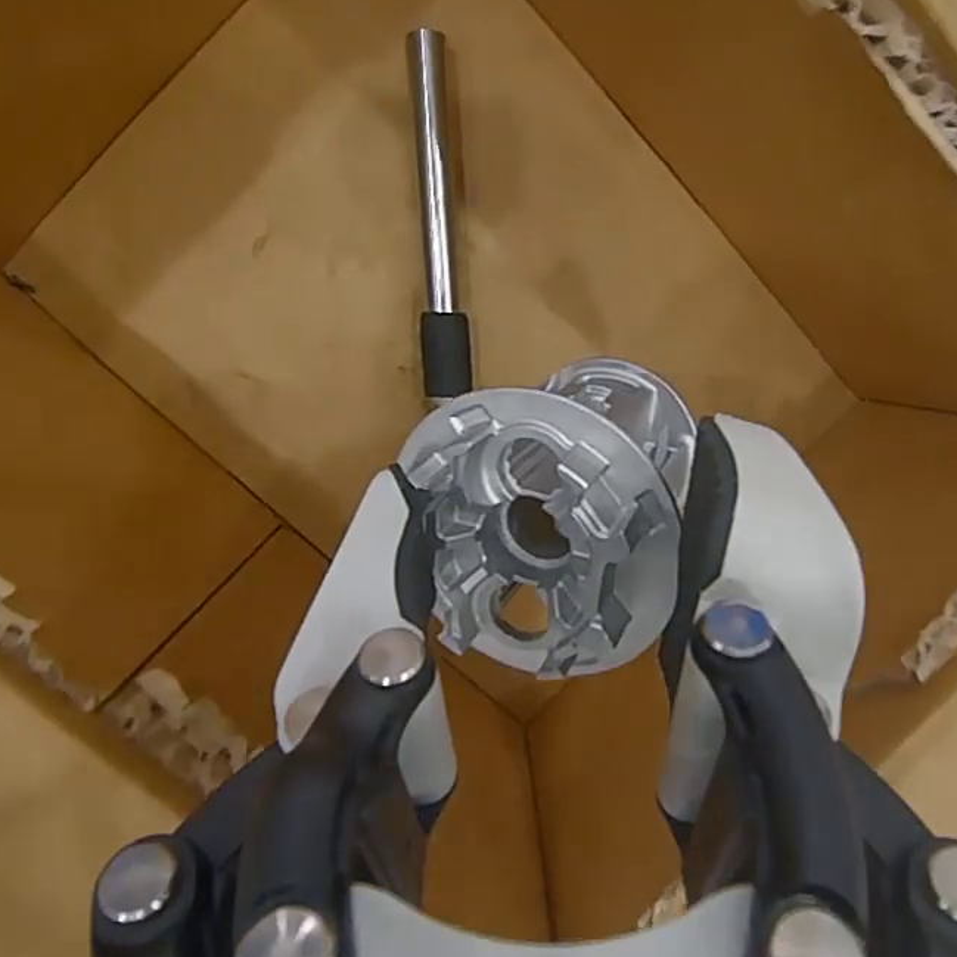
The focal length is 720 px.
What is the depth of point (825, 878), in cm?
6.5
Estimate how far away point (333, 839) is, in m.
0.069
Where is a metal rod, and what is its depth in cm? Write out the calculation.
Position in the image: (425, 46)
Edge pixels: (424, 28), (448, 311)
Size in the image = √((448 - 424)² + (311 - 28)²) = 284 px
Actual size ≈ 10.5 cm
Depth = focal length × actual size / size in the image = 720 × 10.5 / 284 = 26.6 cm
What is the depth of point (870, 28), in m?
0.150
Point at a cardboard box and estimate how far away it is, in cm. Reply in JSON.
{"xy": [39, 263], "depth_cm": 26.6}
